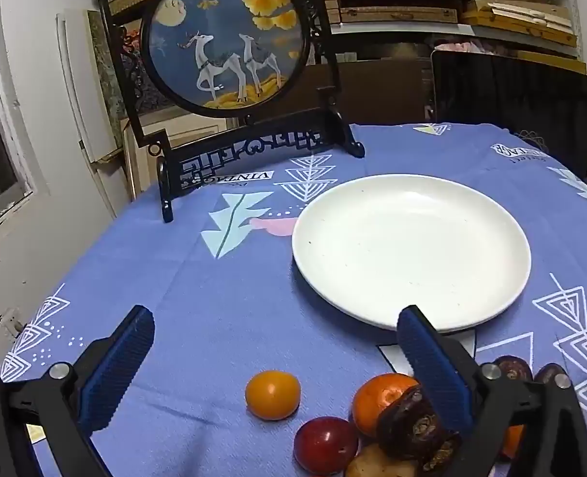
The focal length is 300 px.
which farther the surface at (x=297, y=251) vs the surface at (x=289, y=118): The surface at (x=289, y=118)
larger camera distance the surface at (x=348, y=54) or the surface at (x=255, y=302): The surface at (x=348, y=54)
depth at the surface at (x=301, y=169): 53.2 centimeters
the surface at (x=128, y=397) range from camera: 19.8 centimeters
